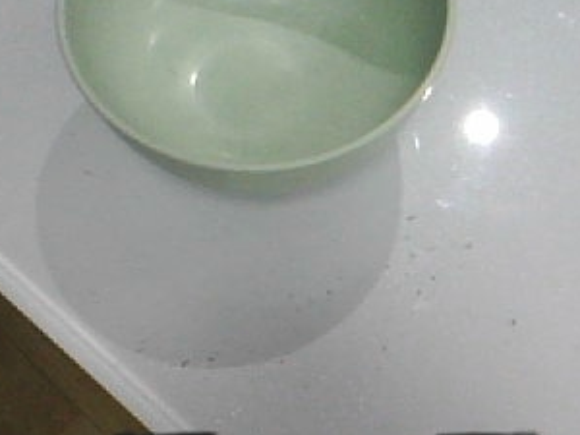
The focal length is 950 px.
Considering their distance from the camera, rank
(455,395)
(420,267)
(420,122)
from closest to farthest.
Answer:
(455,395), (420,267), (420,122)

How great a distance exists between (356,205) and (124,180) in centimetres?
8.8

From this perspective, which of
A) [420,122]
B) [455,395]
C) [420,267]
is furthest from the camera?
[420,122]

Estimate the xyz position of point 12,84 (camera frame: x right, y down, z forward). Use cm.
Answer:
(-11.0, -5.3, 38.2)

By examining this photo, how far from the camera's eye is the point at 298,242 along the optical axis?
0.35 metres

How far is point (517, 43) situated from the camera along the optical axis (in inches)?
15.30

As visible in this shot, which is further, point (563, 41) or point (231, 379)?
point (563, 41)

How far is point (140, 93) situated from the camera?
34.9 cm

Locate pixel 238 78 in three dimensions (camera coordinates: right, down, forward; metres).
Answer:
(-0.020, -0.054, 0.369)

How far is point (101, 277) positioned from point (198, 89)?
0.263ft

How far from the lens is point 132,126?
30.0 centimetres

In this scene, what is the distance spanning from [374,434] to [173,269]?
93 mm

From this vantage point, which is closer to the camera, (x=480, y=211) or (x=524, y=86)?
(x=480, y=211)

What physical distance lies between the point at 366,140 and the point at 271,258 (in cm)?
7.3

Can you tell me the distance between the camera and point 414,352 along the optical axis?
0.33 meters

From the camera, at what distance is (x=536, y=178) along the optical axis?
361 mm

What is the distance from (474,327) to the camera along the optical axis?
1.099 ft

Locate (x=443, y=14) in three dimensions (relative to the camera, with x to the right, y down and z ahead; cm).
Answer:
(5.0, -6.6, 31.3)

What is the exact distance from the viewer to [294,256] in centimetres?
34.8

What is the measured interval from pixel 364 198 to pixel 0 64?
6.13 inches

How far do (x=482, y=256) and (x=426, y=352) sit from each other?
0.04m

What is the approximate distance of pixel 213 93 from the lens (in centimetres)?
36.6
